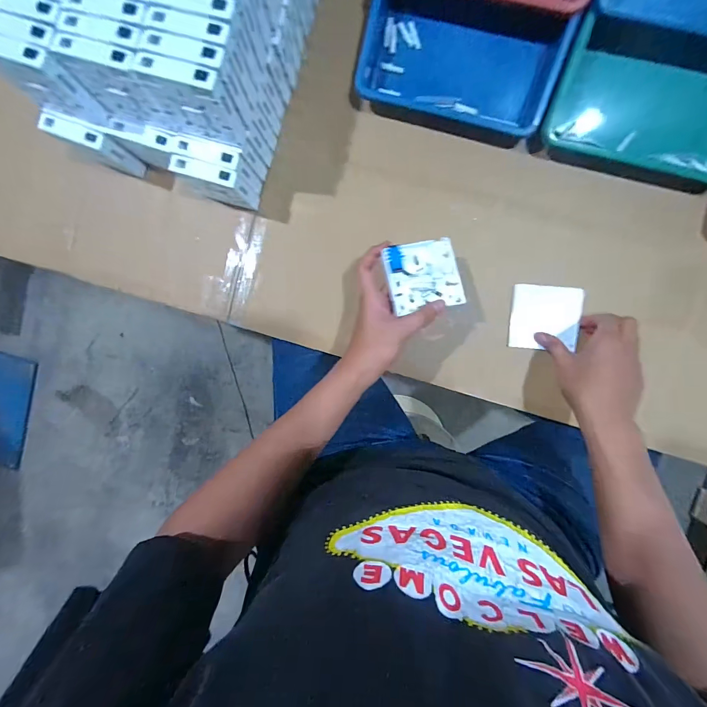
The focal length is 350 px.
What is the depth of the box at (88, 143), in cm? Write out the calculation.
Edges: (39, 113), (147, 172)
True span ≈ 17.0 cm
Span in the image = √((147 − 39)² + (172 − 113)²) = 123 px
Distance = focal length × true span ÷ span in the image = 350 × 17.0 ÷ 123 = 48.4 cm
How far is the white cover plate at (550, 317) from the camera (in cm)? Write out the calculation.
Edges: (509, 316), (581, 316)
True span ≈ 9.8 cm
Span in the image = 581 − 509 = 72 px
Distance = focal length × true span ÷ span in the image = 350 × 9.8 ÷ 72 = 47.6 cm
